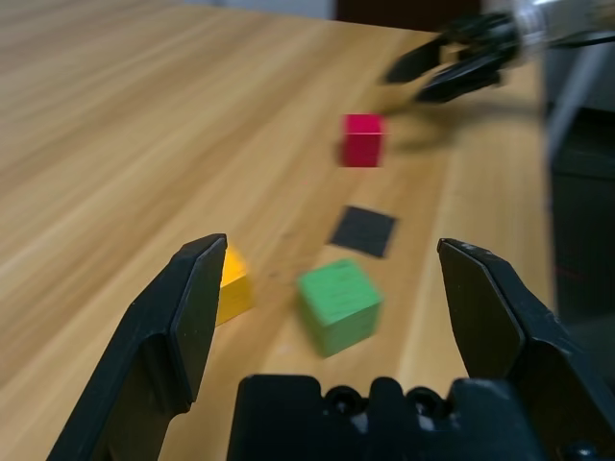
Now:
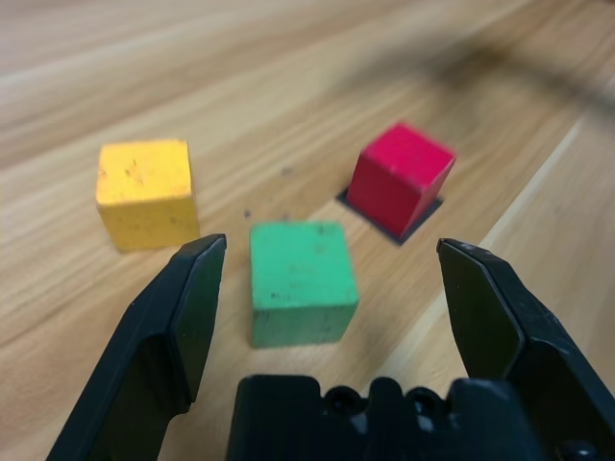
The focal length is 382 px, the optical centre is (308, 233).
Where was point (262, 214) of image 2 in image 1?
[285, 271]
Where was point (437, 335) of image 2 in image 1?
[431, 307]
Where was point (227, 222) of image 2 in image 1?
[266, 285]
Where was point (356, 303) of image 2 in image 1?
[380, 301]
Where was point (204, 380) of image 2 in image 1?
hidden
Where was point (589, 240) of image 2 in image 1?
[497, 213]
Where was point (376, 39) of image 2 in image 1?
[301, 116]
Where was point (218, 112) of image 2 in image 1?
[216, 210]
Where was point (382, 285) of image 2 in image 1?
[384, 289]
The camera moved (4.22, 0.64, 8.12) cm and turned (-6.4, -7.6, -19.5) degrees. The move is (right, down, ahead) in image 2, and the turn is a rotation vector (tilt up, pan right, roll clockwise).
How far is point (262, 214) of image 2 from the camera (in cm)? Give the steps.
Match in image 1: (285, 271)
Lens distortion: small
Without the rotation = (285, 271) rotated by (6.4, 7.6, 19.5) degrees = (331, 228)
Shift in x = 331 − 262 = 69 px
Pixels from centre = 331 − 308 = 23 px
Depth = (focal length × move right − pixels from centre × move ahead) ÷ shift = (382 × 4.22 − 23 × 8.12) ÷ 69 = (1612.04 − 186.76) ÷ 69 = 1425.28 ÷ 69 = 20.7 cm
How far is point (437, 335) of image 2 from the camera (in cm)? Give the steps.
Match in image 1: (431, 307)
Lens distortion: small
Without the rotation = (431, 307) rotated by (6.4, 7.6, 19.5) degrees = (459, 313)
Shift in x = 459 − 437 = 22 px
Pixels from centre = 459 − 308 = 151 px
Depth = (focal length × move right − pixels from centre × move ahead) ÷ shift = (382 × 4.22 − 151 × 8.12) ÷ 22 = (1612.04 − 1226.12) ÷ 22 = 385.92 ÷ 22 = 17.5 cm
